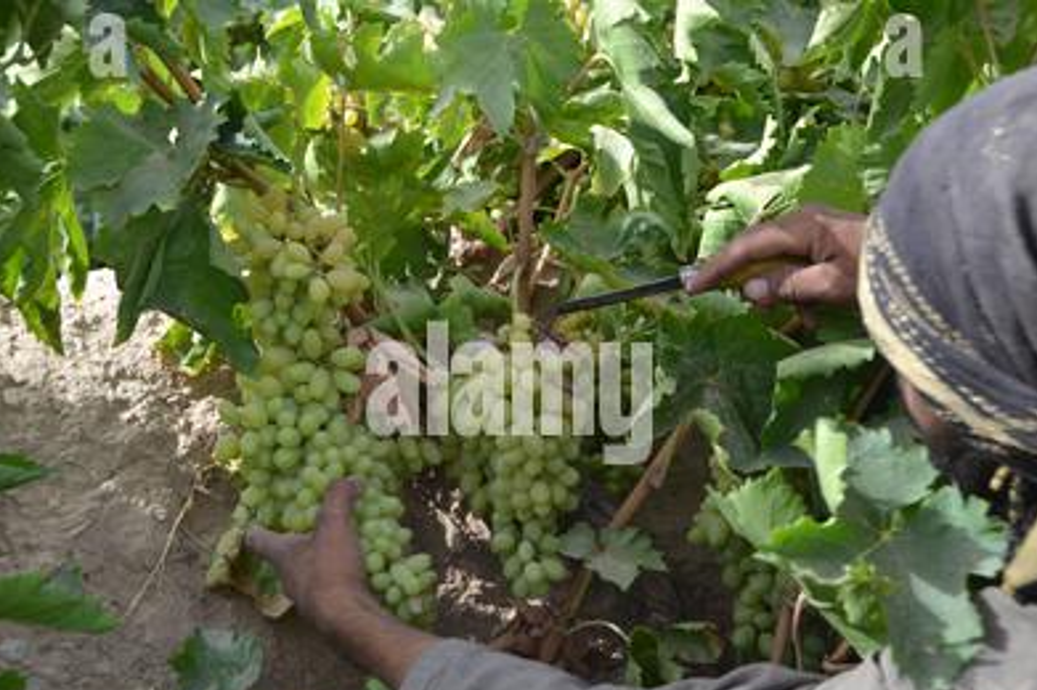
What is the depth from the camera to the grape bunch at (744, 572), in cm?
213.1
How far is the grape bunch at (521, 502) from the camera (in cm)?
214.3
